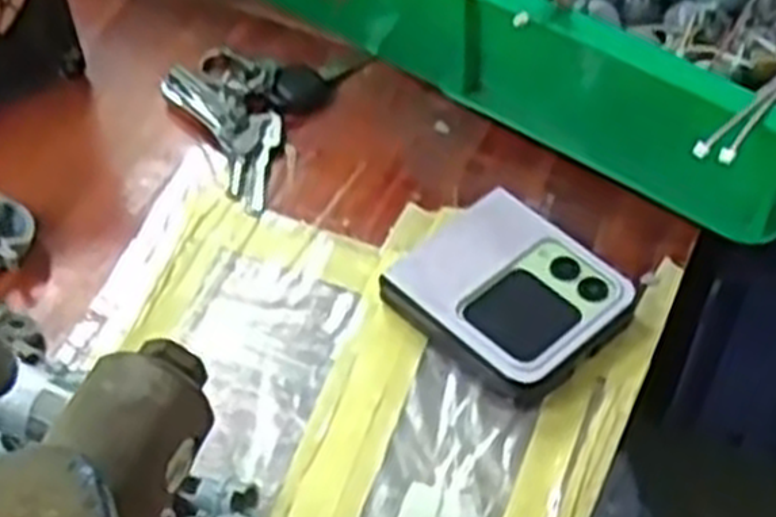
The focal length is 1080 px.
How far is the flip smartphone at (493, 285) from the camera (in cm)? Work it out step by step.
Opposite edges: (431, 232), (591, 354)
True size across the line of sight ≈ 8.6 cm
Size in the image = √((591 - 431)² + (354 - 232)²) = 201 px
Depth = focal length × true size / size in the image = 1080 × 8.6 / 201 = 46.2 cm
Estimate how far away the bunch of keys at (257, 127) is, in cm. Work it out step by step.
Opposite edges: (364, 56), (251, 213)
True size across the line of sight ≈ 9.5 cm
Size in the image = √((364 - 251)² + (213 - 56)²) = 193 px
Depth = focal length × true size / size in the image = 1080 × 9.5 / 193 = 53.2 cm
